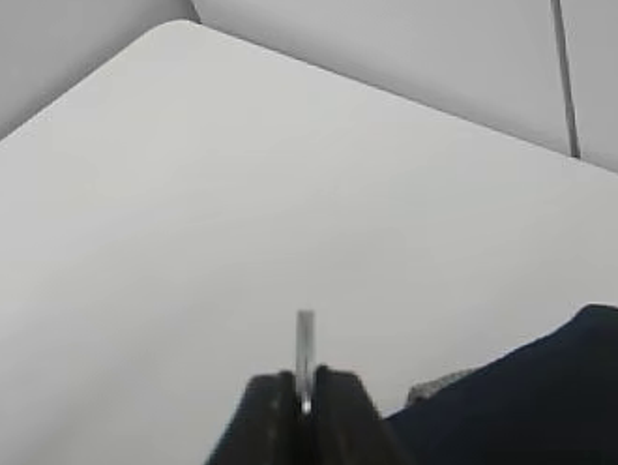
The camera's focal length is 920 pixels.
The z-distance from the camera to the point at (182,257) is 0.57 m.
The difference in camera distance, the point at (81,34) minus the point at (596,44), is 0.31 m.
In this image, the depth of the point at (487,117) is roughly 0.56 m.
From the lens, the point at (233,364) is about 0.49 m away.
